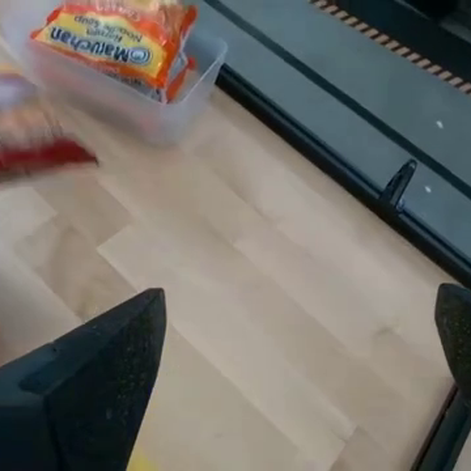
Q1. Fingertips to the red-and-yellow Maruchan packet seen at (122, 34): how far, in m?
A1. 0.372

